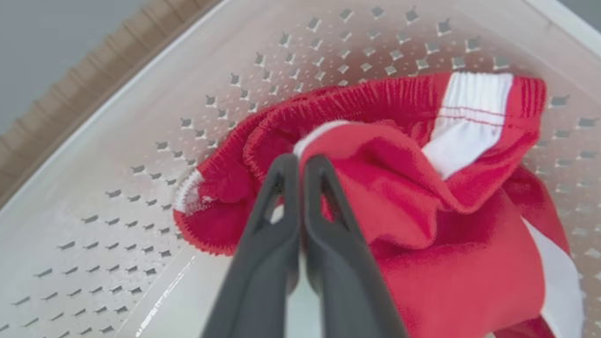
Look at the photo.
- What's the difference between how far pixel (595, 154) is and how far pixel (450, 266) is from the camera, in centimetres? Tell me briefly.
- Around 2.0cm, I think.
- Determine whether pixel (535, 264) is located at a distance greater than 35cm from the camera. Answer yes or no.
- No
- How far off is the red garment @ (441, 224) from pixel (535, 264), in centimetres? Tell me briefly.
- Around 3.6cm, point to point.
